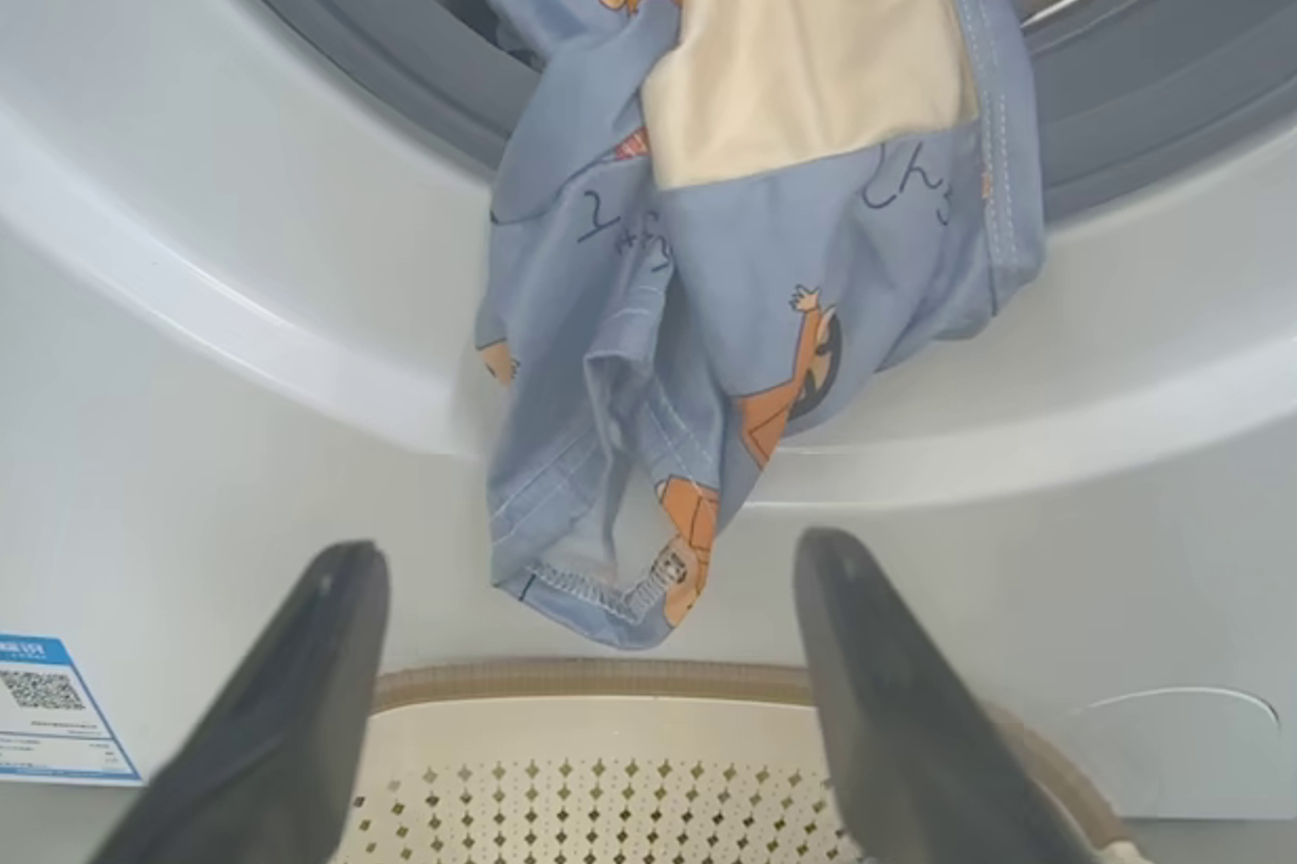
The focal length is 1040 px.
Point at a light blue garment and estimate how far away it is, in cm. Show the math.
Pixel: (698, 312)
Endpoints: (488, 279), (1039, 261)
Span in the image = sqrt((1039 - 488)^2 + (279 - 261)^2) = 551 px
Real span: about 12.5 cm
Distance = focal length * real span / span in the image = 1040 * 12.5 / 551 = 23.6 cm
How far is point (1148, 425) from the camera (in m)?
0.289
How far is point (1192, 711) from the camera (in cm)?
38.8
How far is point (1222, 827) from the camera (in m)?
0.466
